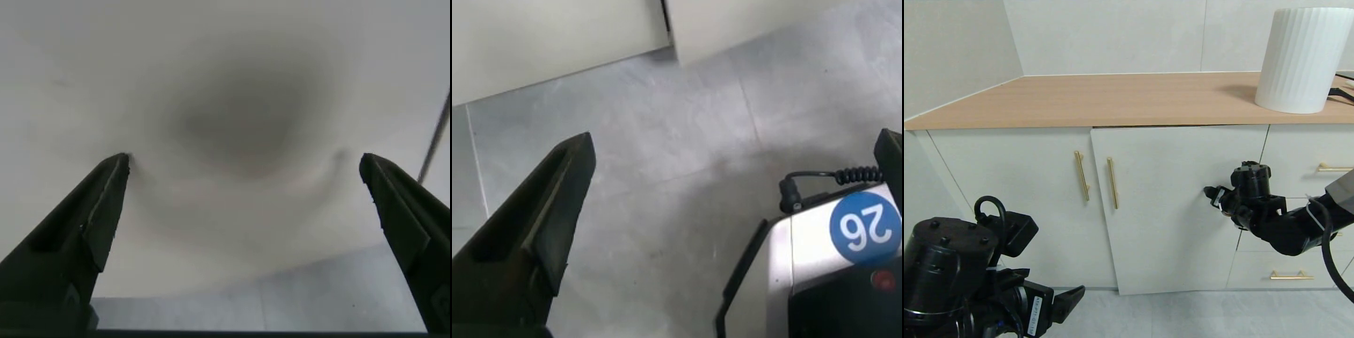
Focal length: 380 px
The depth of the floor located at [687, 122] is 74.3 cm.
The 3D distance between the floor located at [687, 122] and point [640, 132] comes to 9.3 cm.
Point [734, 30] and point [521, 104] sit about 43.9 cm from each other.
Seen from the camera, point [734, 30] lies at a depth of 68.5 cm.
